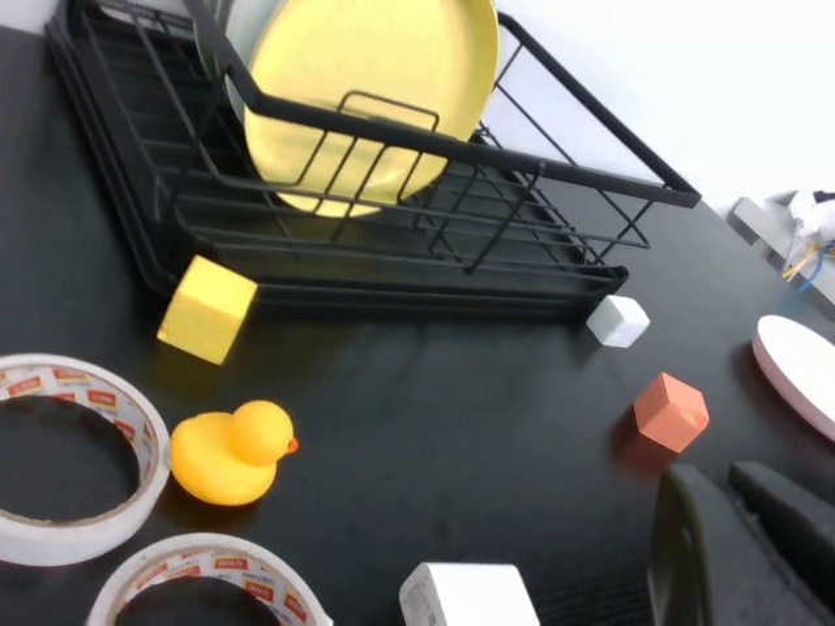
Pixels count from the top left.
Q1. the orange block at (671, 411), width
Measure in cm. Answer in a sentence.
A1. The physical width of the orange block at (671, 411) comes out to 4.9 cm.

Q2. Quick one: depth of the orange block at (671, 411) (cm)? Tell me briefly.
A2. The depth of the orange block at (671, 411) is 57.2 cm.

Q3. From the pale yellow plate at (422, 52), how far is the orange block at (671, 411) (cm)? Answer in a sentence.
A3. distance from the pale yellow plate at (422, 52) to the orange block at (671, 411) is roughly 30.9 cm

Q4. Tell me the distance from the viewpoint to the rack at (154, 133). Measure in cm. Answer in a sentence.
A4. Along the camera's viewing axis, the rack at (154, 133) is 51.5 cm out.

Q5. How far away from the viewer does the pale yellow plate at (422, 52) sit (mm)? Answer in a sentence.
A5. The camera sees the pale yellow plate at (422, 52) at a depth of 540 mm.

